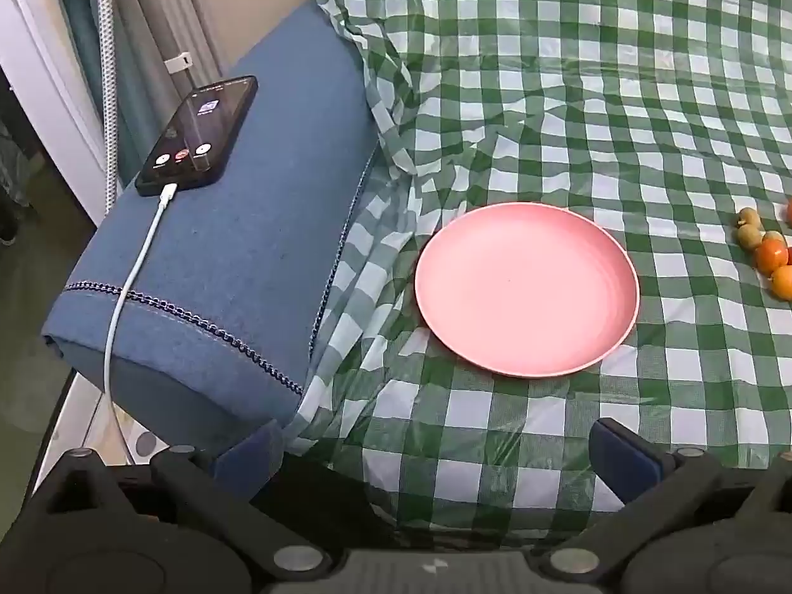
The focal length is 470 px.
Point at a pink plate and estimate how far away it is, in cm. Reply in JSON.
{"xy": [526, 288], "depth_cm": 42.3}
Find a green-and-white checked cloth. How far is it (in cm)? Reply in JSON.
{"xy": [653, 60], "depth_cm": 59.6}
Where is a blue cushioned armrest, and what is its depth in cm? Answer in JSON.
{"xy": [217, 326], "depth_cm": 26.4}
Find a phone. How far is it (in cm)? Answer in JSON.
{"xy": [189, 154], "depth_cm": 31.7}
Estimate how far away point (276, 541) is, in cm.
6.3
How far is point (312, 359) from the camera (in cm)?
34.4
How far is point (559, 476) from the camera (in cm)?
32.6
